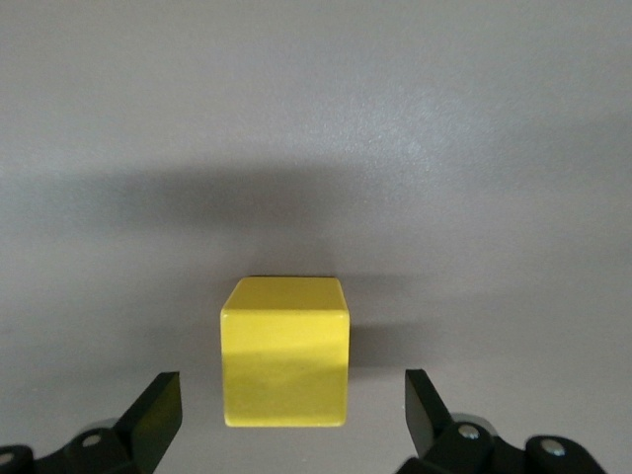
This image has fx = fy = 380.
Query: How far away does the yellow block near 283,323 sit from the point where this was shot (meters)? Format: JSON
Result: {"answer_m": 0.15}
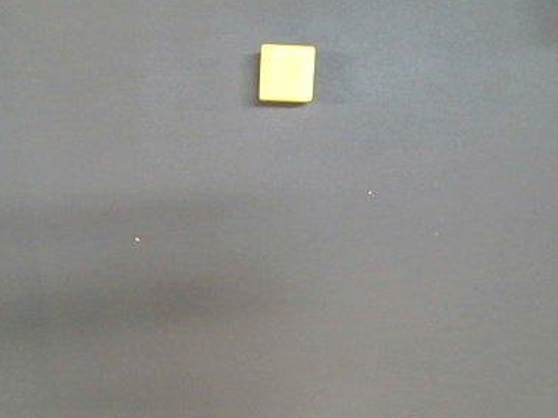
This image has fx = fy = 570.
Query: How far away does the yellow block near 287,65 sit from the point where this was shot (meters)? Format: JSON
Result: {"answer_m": 0.52}
